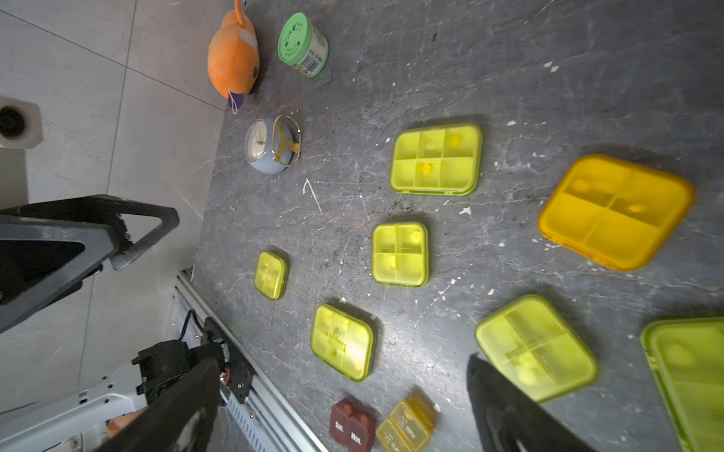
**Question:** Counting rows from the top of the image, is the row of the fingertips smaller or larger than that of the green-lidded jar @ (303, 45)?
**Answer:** Larger.

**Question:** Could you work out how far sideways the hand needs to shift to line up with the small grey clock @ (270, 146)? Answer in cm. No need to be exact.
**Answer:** left by 13

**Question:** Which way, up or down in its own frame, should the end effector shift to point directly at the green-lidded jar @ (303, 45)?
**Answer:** up

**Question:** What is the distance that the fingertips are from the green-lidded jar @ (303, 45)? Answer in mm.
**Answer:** 420

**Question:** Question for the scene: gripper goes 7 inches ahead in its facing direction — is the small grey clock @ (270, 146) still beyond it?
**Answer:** Yes.

